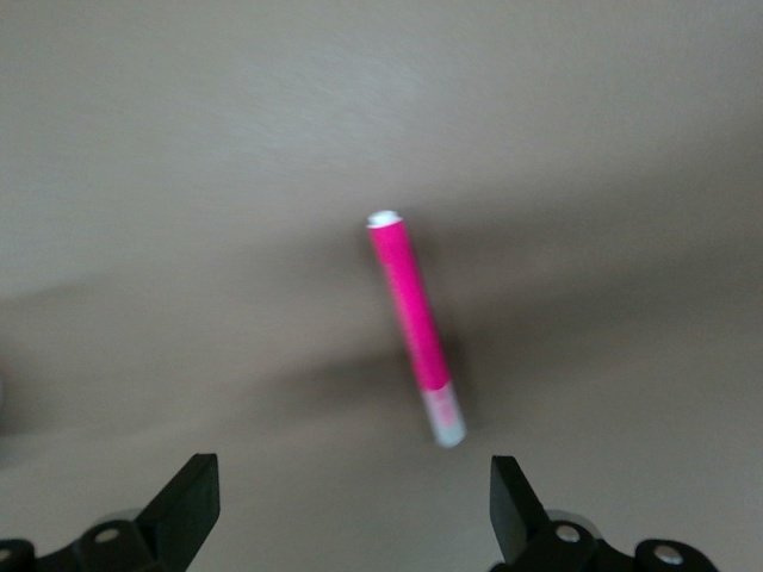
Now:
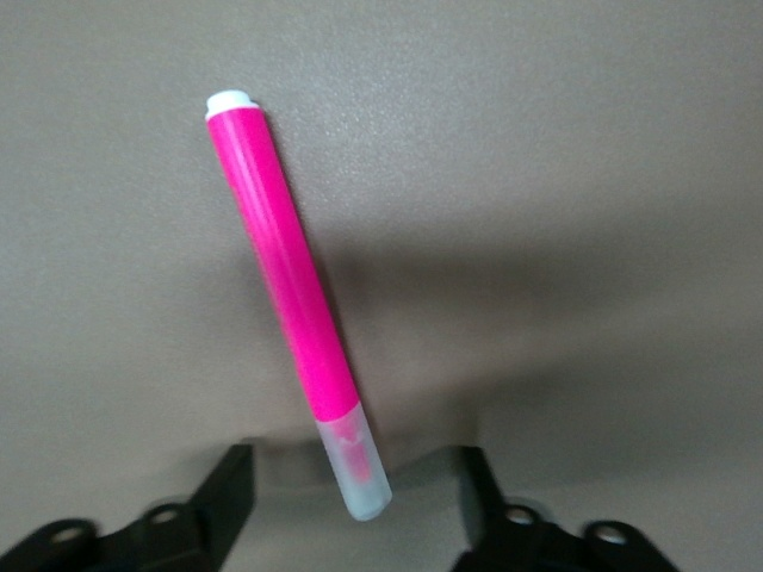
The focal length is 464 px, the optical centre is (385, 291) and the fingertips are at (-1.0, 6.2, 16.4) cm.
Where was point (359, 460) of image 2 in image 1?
[447, 413]
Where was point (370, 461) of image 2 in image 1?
[454, 414]
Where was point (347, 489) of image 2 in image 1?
[439, 428]
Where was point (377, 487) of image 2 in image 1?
[457, 429]
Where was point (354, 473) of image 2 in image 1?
[444, 420]
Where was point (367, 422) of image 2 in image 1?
[454, 391]
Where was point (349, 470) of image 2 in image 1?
[441, 418]
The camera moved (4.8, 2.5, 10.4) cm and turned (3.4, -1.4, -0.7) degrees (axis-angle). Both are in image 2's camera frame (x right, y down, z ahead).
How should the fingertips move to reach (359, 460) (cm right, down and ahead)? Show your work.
Match in image 1: (447, 413)
Lens distortion: small
Without the rotation = (447, 413) rotated by (-3.4, 1.4, 0.7) degrees = (458, 444)
Parallax in x = 458 - 359 = 99 px
Pixels from centre = 458 - 385 = 73 px
Depth = (focal length × move right - pixels from centre × move ahead) / parallax = (464 × 4.8 - 73 × 10.4) / 99 = (2227.2 - 759.2) / 99 = 1468 / 99 = 14.8 cm
Right of the camera = (x - centre x) × depth / focal length = (359 - 385) × 14.8 / 464 = -0.8 cm
Down from the camera = (y - centre y) × depth / focal length = (460 - 291) × 14.8 / 464 = 5.4 cm
From the fingertips = (right, down, depth) - fingertips = (-0.8, 5.4, 14.8) - (-1.0, 6.2, 16.4) = (0.2, -0.8, -1.6) cm
Between the fingers? yes
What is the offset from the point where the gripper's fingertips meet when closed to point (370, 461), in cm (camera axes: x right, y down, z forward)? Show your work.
Match in image 1: (454, 414)
Lens distortion: small
Without the rotation = (454, 414) rotated by (-3.4, 1.4, 0.7) degrees = (465, 445)
Parallax in x = 465 - 370 = 95 px
Pixels from centre = 465 - 385 = 80 px
Depth = (focal length × move right - pixels from centre × move ahead) / parallax = (464 × 4.8 - 80 × 10.4) / 95 = (2227.2 - 832) / 95 = 1395.2 / 95 = 14.7 cm
Right of the camera = (x - centre x) × depth / focal length = (370 - 385) × 14.7 / 464 = -0.5 cm
Down from the camera = (y - centre y) × depth / focal length = (461 - 291) × 14.7 / 464 = 5.4 cm
From the fingertips = (right, down, depth) - fingertips = (-0.5, 5.4, 14.7) - (-1.0, 6.2, 16.4) = (0.5, -0.8, -1.7) cm
Between the fingers? yes
